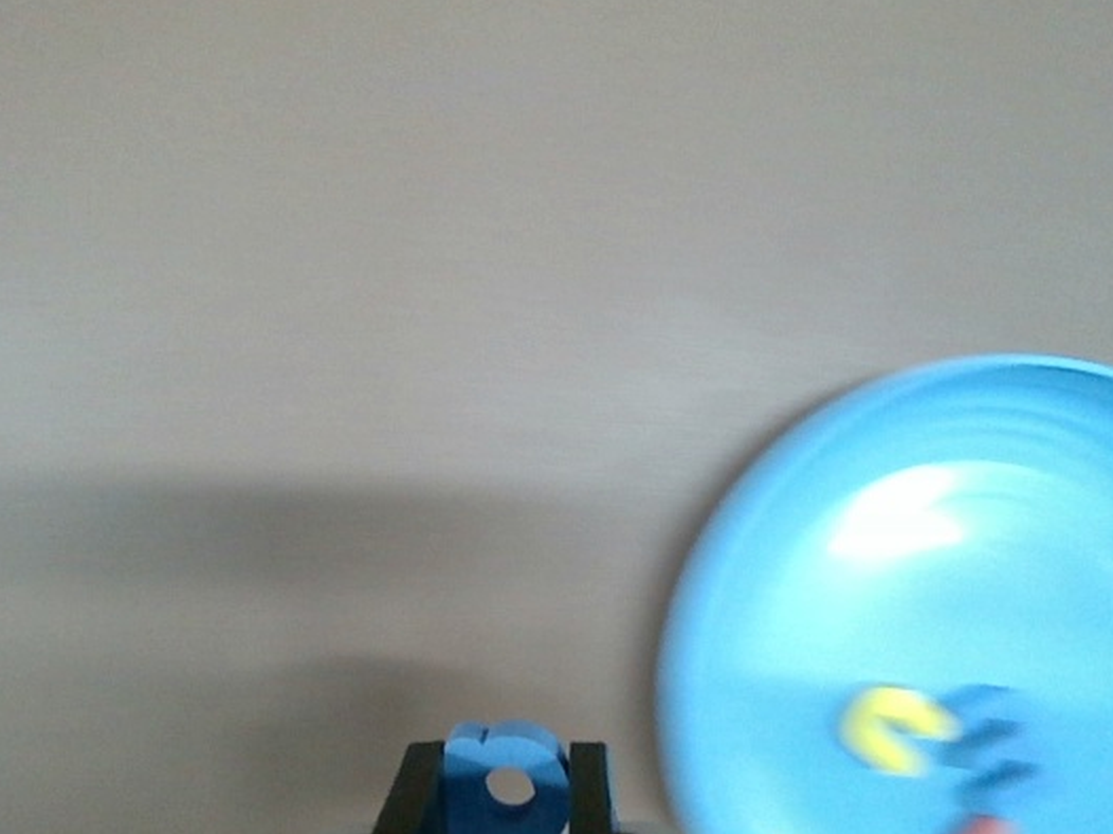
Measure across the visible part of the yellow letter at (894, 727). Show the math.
True size ~ 2.6 cm
Edges: (866, 761), (923, 695)
Size in the image = sqrt((923 - 866)**2 + (761 - 695)**2) = 87 px
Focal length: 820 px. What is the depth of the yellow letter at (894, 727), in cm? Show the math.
Depth = focal length * true size / size in the image = 820 * 2.6 / 87 = 24.5 cm
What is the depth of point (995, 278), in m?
0.253
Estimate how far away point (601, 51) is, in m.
0.248
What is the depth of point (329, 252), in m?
0.246
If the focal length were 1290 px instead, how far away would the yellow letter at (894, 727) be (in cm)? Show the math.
Depth = focal length * true size / size in the image = 1290 * 2.6 / 87 = 38.6 cm
